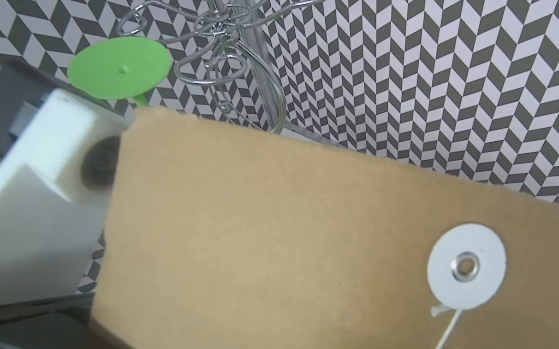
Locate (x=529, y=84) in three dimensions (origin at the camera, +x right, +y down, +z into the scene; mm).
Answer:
(323, -110, 365)

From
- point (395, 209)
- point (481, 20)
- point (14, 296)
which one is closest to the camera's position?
point (395, 209)

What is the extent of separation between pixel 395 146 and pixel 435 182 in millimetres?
553

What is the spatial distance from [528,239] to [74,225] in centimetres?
15.2

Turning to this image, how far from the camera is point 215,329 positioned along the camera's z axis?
0.09 m

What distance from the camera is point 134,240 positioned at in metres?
0.10

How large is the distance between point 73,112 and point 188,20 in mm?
569

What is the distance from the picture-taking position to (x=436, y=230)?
78 millimetres

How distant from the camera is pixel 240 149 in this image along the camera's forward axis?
93 mm

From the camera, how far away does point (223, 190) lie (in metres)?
0.09

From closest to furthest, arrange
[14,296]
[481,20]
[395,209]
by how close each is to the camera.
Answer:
[395,209] < [14,296] < [481,20]

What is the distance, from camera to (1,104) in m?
0.12

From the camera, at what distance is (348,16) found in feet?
1.72

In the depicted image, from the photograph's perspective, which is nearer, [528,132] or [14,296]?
[14,296]

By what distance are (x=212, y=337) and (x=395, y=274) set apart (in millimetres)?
58

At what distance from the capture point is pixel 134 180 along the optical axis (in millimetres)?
103

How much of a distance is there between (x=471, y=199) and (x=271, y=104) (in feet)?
2.42

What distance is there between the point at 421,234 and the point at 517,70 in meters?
0.42

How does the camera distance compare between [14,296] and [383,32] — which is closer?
[14,296]

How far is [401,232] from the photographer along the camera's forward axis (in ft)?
0.26

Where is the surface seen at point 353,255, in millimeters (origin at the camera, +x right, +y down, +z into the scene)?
(21, 21, 83)

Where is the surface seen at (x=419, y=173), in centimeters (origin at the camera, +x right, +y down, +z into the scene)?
(3.9, 0.0, 8.1)

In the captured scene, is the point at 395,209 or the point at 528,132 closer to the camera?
the point at 395,209
